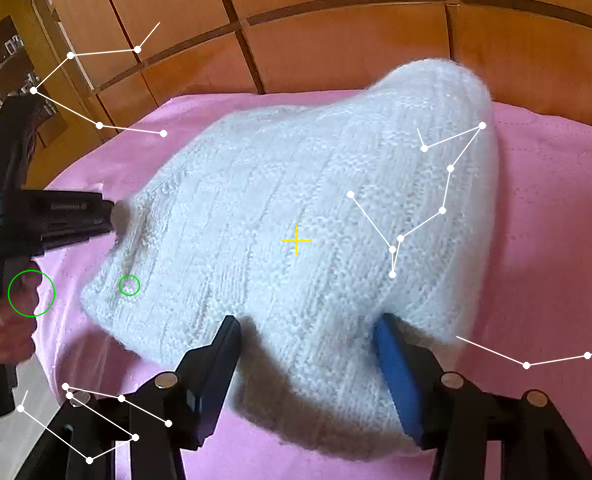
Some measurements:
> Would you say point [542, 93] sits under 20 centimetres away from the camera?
no
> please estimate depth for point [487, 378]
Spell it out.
thirteen centimetres
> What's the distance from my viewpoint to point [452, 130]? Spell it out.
fourteen centimetres
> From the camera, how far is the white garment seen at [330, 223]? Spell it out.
thirteen centimetres
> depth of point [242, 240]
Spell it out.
fifteen centimetres
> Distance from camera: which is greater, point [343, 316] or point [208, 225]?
point [208, 225]
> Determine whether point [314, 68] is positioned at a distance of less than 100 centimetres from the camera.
yes
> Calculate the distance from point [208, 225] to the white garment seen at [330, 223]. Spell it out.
seven centimetres
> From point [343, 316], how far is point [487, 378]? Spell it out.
ten centimetres
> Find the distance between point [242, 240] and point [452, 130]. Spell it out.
thirteen centimetres
